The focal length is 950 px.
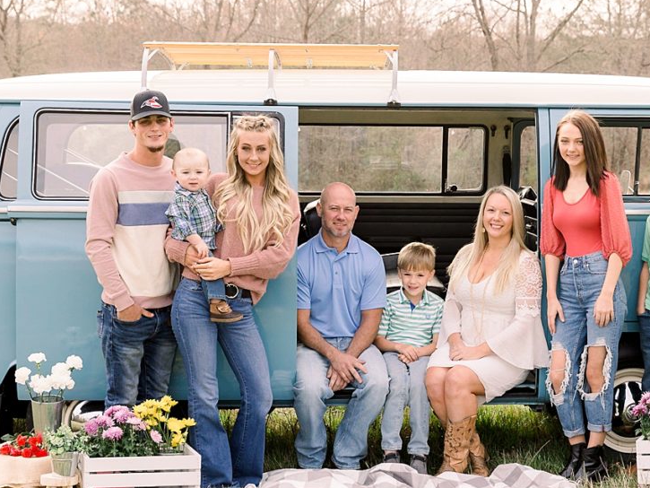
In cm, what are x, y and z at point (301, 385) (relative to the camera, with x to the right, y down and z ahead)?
(-12, 73, 490)

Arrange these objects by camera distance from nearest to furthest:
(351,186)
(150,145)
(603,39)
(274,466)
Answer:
(150,145) → (274,466) → (351,186) → (603,39)

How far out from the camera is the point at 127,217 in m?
4.54

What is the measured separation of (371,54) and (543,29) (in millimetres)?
14377

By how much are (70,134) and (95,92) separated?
25cm

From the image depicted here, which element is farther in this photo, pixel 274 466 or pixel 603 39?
pixel 603 39

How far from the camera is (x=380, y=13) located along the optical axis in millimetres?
17354

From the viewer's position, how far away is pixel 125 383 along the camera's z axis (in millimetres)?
4661

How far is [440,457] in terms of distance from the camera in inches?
222

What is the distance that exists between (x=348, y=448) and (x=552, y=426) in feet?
6.11

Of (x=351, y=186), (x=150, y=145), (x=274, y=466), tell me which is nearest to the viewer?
(x=150, y=145)

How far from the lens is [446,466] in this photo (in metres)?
4.99

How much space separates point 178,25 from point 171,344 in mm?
14722

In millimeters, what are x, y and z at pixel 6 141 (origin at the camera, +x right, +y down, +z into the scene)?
(-1661, -535, 5062)

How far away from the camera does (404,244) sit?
679 cm

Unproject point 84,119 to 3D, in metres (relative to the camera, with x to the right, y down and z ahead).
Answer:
(-1.26, -0.65, 5.06)

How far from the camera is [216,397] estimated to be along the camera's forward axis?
15.4 feet

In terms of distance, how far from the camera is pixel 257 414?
4725mm

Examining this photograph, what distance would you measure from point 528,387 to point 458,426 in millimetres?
476

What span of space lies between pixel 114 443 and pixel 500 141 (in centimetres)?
352

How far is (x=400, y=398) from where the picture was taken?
503cm

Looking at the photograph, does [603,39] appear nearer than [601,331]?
No

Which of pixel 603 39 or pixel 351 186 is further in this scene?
pixel 603 39
